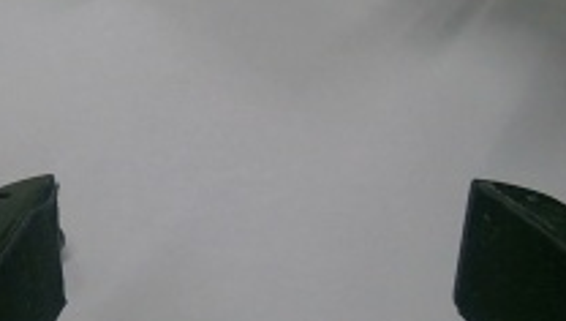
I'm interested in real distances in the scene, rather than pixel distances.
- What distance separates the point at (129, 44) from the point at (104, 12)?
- 1 inch
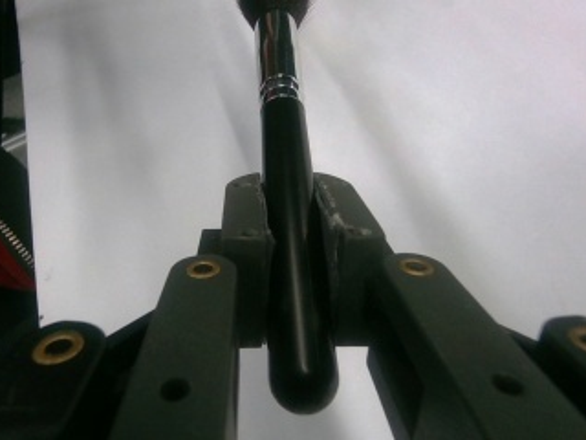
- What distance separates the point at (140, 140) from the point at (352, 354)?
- 6 inches
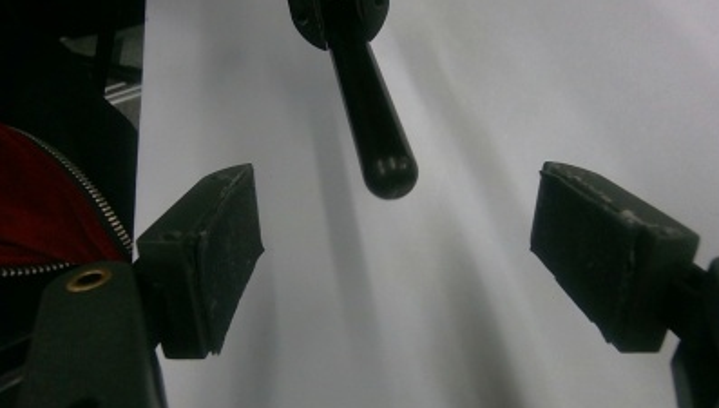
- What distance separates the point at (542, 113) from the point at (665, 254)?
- 5 inches
